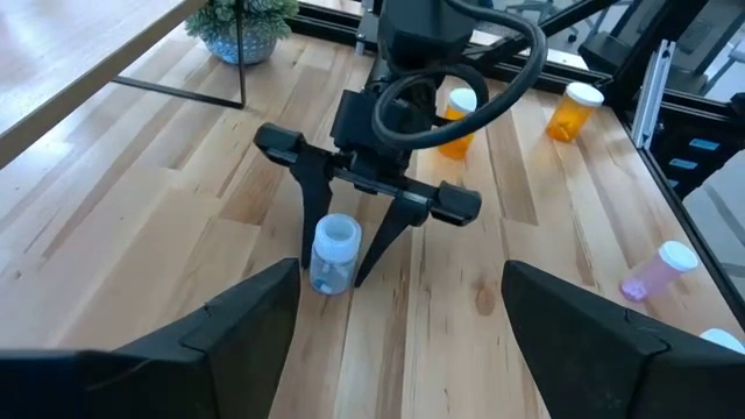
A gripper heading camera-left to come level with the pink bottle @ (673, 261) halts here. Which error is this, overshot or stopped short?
overshot
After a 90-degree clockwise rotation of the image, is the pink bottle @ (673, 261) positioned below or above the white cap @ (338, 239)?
below
